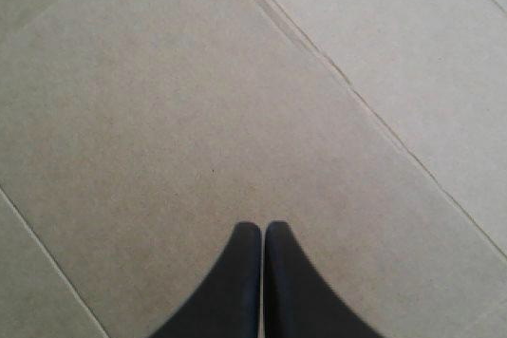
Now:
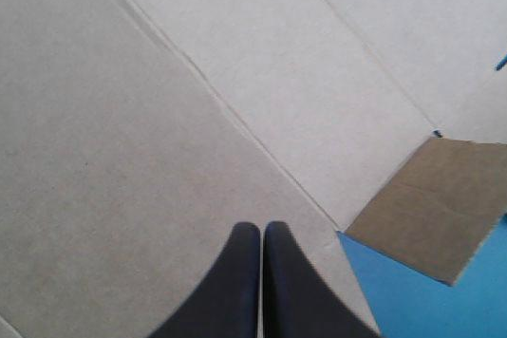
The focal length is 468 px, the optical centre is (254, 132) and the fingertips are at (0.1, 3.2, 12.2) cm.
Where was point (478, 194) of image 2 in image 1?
out of view
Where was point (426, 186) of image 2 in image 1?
out of view
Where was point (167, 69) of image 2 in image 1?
[305, 71]
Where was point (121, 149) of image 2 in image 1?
[250, 157]
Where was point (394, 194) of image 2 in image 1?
out of view
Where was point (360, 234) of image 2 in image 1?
out of view
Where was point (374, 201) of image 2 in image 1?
out of view
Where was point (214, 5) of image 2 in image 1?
[360, 2]
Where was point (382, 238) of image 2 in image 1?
out of view
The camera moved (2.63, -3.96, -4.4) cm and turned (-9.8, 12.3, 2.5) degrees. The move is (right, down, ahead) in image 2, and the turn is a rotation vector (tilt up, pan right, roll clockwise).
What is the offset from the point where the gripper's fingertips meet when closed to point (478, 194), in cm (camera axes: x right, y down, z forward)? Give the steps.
Match in image 1: out of view, so can't triangulate
Depth by eye ≈ 25.9 cm
Right of the camera = (x − centre x) × depth / focal length = (478 − 254) × 25.9 / 468 = 12.4 cm
Down from the camera = (y − centre y) × depth / focal length = (194 − 132) × 25.9 / 468 = 3.4 cm
From the fingertips = (right, down, depth) − fingertips = (12.4, 3.4, 25.9) − (0.1, 3.2, 12.2) = (12.3, 0.2, 13.7) cm
If I closed now, would that point be between the fingertips? no
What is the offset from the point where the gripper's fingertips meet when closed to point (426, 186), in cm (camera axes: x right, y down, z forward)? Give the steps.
Match in image 1: out of view, so can't triangulate
Depth by eye ≈ 29.1 cm
Right of the camera = (x − centre x) × depth / focal length = (426 − 254) × 29.1 / 468 = 10.7 cm
Down from the camera = (y − centre y) × depth / focal length = (186 − 132) × 29.1 / 468 = 3.4 cm
From the fingertips = (right, down, depth) − fingertips = (10.7, 3.4, 29.1) − (0.1, 3.2, 12.2) = (10.6, 0.2, 16.9) cm
If I closed now, would that point be between the fingertips? no
